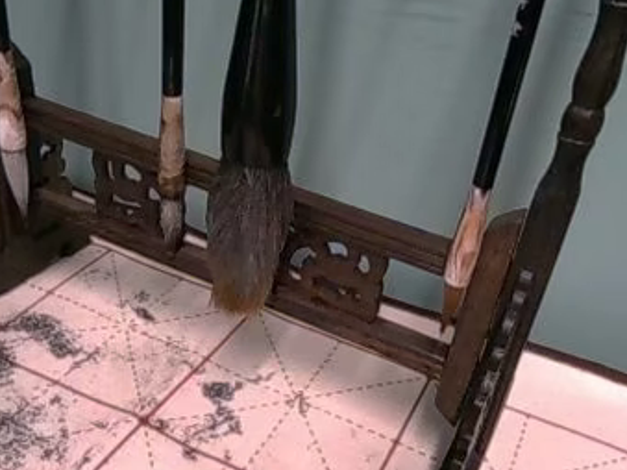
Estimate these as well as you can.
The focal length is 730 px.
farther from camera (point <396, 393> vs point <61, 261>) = point <61, 261>
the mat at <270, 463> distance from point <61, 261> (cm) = 18.4
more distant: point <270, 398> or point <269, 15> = point <270, 398>
